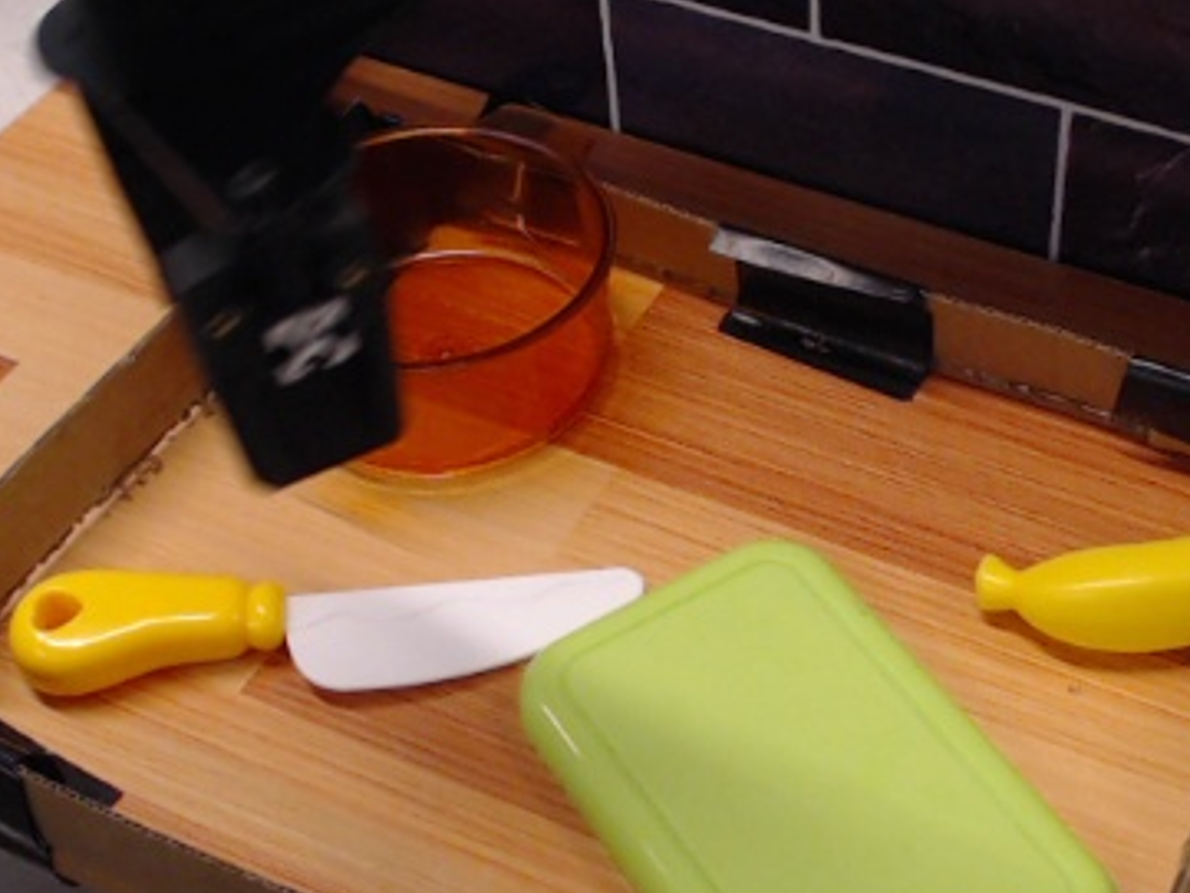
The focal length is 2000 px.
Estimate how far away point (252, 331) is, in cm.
29.2
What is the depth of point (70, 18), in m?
0.33
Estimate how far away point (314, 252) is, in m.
0.29
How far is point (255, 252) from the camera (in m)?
0.28
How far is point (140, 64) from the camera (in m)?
0.29
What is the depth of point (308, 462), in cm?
32.5
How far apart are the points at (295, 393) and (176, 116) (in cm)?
4.9
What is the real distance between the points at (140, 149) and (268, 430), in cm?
6.8
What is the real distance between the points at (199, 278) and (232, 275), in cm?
0.5
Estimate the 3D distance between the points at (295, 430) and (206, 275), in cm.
4.1
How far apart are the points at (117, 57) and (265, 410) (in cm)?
5.9
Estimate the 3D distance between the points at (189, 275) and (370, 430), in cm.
5.0
